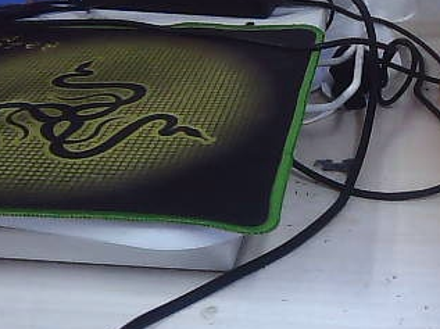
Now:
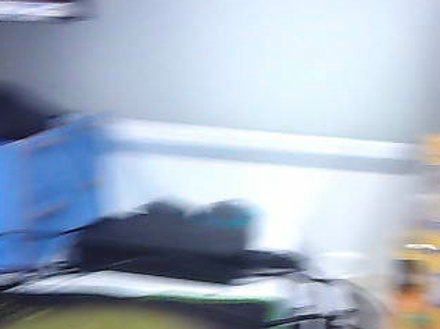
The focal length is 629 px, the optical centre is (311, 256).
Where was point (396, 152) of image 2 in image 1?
out of view
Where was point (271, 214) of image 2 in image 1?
out of view
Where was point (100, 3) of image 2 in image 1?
out of view
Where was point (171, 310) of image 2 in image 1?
[197, 39]
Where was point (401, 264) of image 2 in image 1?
out of view
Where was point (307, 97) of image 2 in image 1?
out of view
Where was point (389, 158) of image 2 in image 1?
out of view
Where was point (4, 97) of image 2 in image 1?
out of view
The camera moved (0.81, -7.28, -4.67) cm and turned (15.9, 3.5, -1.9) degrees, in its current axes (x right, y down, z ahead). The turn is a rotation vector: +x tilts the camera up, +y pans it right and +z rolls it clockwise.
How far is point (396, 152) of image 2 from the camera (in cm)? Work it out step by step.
In image 1: out of view, so can't triangulate
Depth by eye ~ 71.0 cm
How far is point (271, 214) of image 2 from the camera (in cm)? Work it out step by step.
In image 1: out of view, so can't triangulate
Depth by eye ~ 73.2 cm
